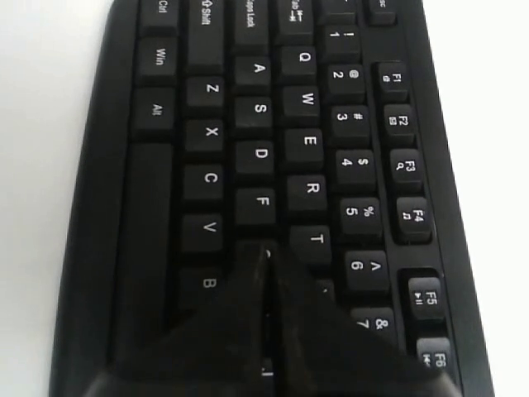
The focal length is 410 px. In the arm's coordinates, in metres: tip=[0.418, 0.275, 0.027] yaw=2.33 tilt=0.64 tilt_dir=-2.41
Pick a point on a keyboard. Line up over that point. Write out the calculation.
Keyboard: pixel (276, 123)
Spot straight below the gripper: (265, 296)
Gap right in the picture: about 0.003 m
Gap up in the picture: about 0.066 m
Picture right, in the arm's axes = (cos(yaw), sin(yaw)) = (cos(2.33), sin(2.33)) = (-0.688, 0.725)
Picture up, in the arm's axes = (-sin(yaw), cos(yaw)) = (-0.725, -0.688)
Move = gap right * picture right + gap up * picture up = 0.003 * (-0.688, 0.725) + 0.066 * (-0.725, -0.688) = (-0.050, -0.043) m
Target = tip + move = (0.418, 0.275) + (-0.050, -0.043) = (0.368, 0.232) m
Length of the move = sqrt((-0.050)^2 + (-0.043)^2) = 0.066 m
Lined up before the move (within 0.02 m)? 0.066 >= 0.02, so no
